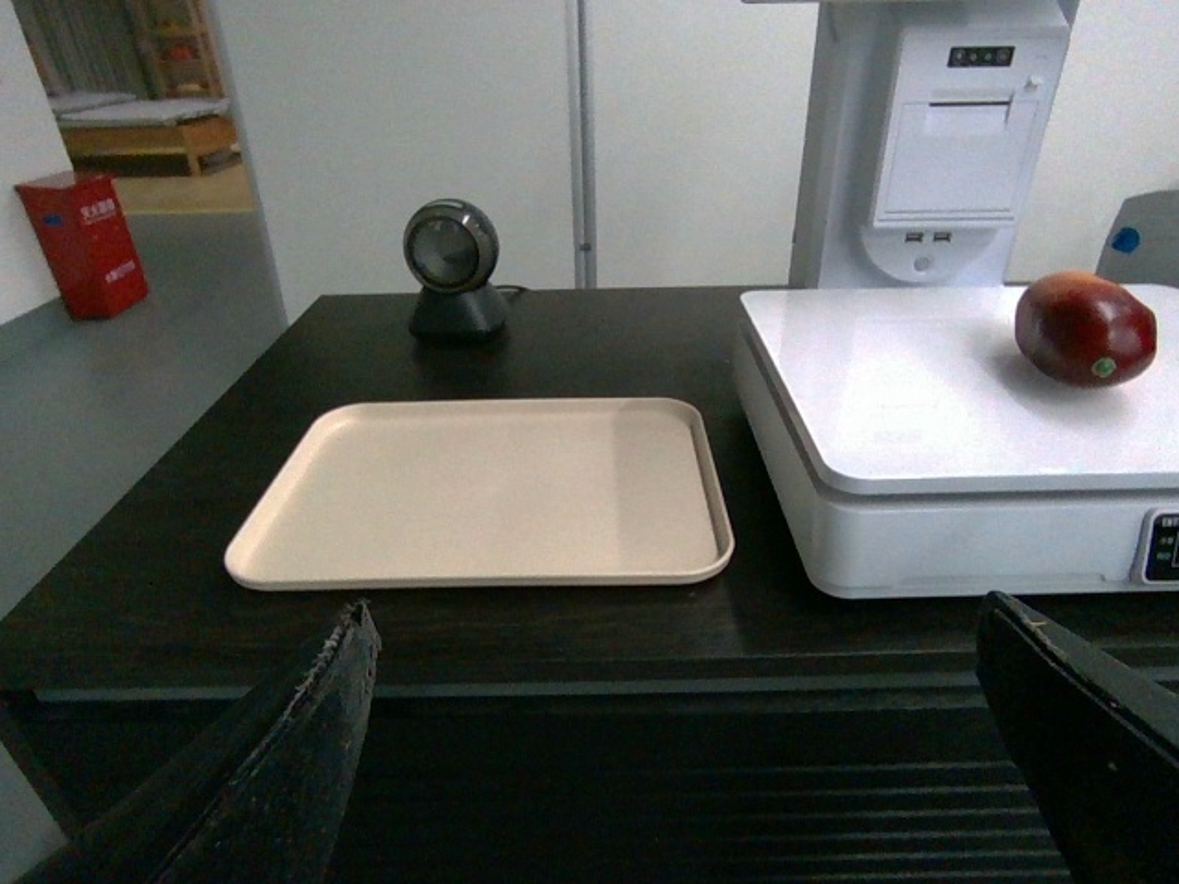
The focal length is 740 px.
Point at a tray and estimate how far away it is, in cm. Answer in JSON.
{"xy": [489, 492], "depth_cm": 51.1}
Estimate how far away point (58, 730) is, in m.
0.397
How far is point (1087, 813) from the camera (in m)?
0.081
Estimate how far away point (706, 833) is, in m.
0.428
